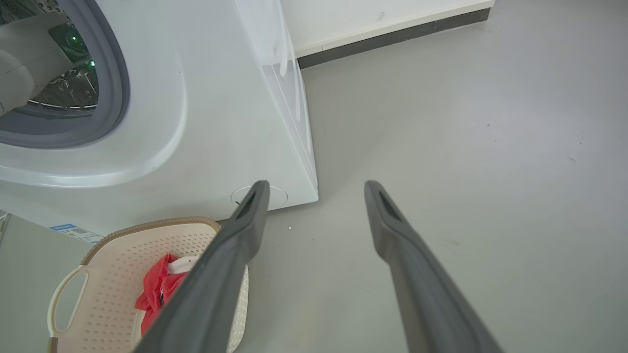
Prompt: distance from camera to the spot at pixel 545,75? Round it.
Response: Close to 64 centimeters.

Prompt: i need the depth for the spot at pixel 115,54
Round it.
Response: 27 centimeters, roughly.

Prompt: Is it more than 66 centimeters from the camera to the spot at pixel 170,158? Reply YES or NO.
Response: NO

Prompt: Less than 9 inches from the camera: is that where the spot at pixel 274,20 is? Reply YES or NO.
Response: NO

